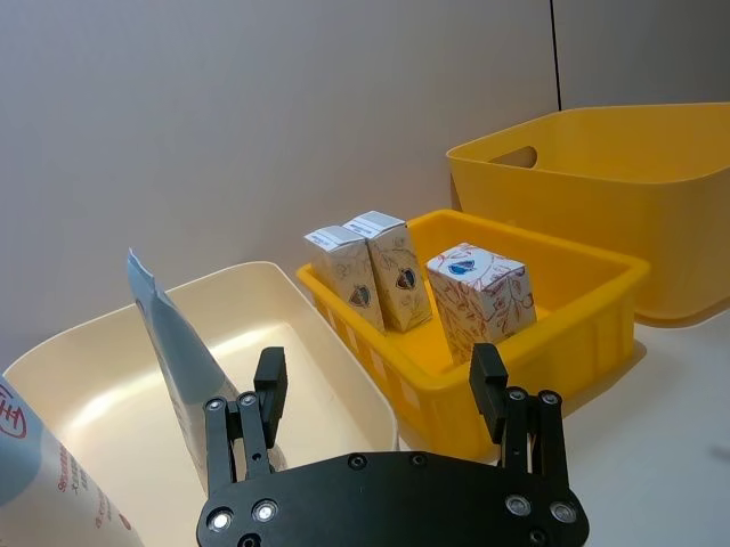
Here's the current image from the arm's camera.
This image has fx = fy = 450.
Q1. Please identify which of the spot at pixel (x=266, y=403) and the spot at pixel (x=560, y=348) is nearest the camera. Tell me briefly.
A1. Looks like the spot at pixel (x=266, y=403).

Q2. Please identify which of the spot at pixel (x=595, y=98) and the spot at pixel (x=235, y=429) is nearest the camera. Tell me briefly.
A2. Looks like the spot at pixel (x=235, y=429).

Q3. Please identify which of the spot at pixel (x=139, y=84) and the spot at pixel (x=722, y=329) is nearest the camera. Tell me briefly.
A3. Looks like the spot at pixel (x=722, y=329).

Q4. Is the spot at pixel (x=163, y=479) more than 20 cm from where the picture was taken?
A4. Yes.

